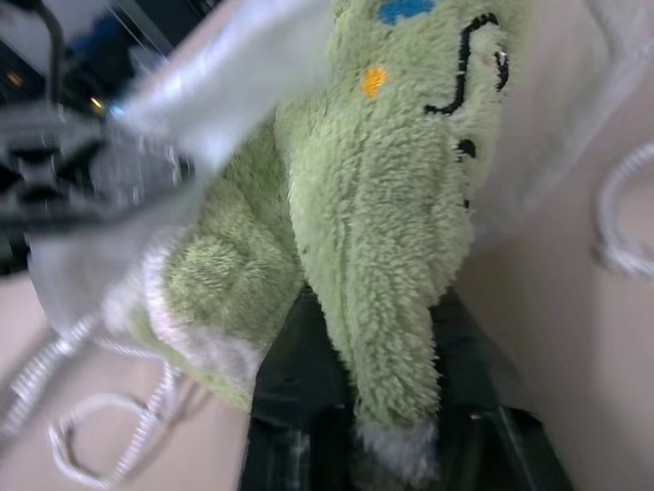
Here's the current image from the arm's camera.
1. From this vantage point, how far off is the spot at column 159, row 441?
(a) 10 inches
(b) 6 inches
b
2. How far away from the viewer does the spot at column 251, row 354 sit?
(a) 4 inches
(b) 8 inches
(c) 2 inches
a
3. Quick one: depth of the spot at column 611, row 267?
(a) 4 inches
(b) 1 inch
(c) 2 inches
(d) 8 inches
a
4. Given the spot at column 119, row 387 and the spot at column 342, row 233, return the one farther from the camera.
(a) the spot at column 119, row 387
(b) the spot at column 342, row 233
a
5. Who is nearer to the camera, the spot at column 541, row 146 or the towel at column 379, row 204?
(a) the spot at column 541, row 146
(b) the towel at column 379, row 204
b
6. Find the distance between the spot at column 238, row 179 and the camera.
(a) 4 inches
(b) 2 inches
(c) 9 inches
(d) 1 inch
a
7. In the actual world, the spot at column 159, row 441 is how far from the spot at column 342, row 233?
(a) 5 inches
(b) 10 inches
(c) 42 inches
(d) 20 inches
a
